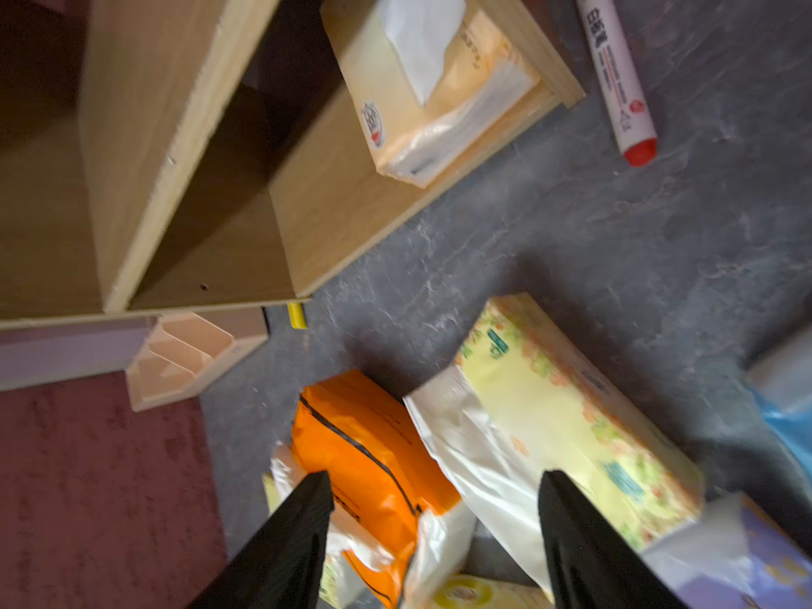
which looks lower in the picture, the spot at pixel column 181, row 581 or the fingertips The spot at pixel column 181, row 581.
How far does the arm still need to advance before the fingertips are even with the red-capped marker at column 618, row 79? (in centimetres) Roughly 13.9 cm.
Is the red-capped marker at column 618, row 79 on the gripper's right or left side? Right.
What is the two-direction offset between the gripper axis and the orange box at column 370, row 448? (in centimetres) Left: 4.3 cm, down: 11.0 cm.
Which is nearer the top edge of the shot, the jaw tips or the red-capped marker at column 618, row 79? The red-capped marker at column 618, row 79.
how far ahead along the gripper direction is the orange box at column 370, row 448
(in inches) Roughly 4.3 in.
